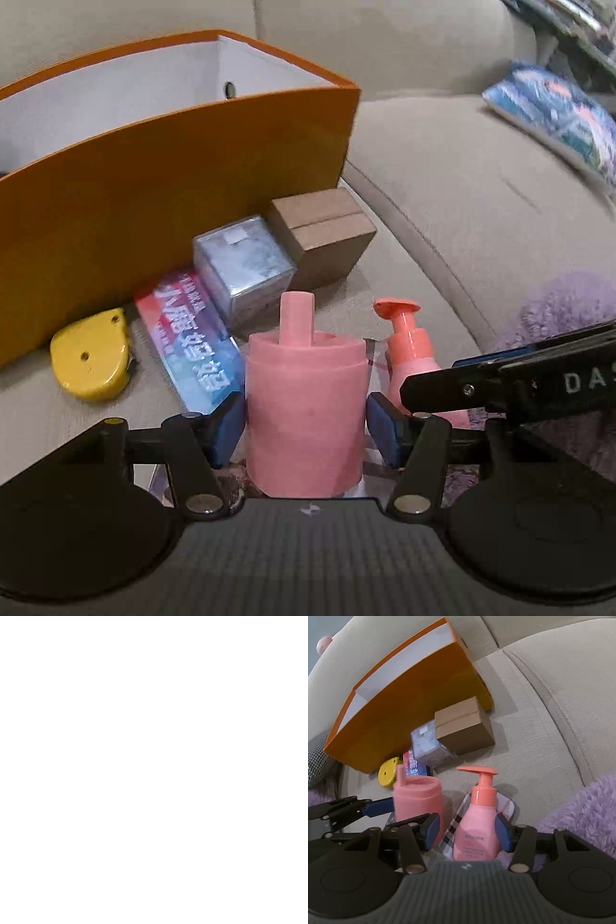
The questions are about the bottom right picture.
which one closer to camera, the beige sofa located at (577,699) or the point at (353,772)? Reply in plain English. Of the beige sofa located at (577,699) and the point at (353,772), nearest the camera position is the beige sofa located at (577,699).
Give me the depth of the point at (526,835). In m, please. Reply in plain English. Looking through the camera, the point at (526,835) is about 0.084 m away.
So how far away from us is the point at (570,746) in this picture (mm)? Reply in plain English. From the viewpoint of this photo, the point at (570,746) is 210 mm away.
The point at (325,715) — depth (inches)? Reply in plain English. The depth of the point at (325,715) is 18.3 in.
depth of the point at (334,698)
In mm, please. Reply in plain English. From where the picture was taken, the point at (334,698) is about 430 mm away.
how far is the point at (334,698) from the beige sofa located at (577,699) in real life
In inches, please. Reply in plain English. The estimated distance from the point at (334,698) to the beige sofa located at (577,699) is 24.5 in.
